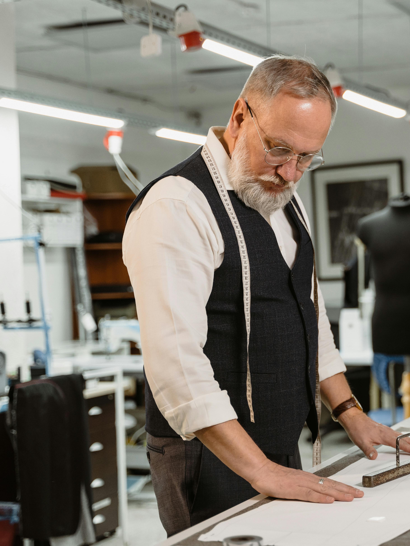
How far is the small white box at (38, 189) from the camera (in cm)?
639.8
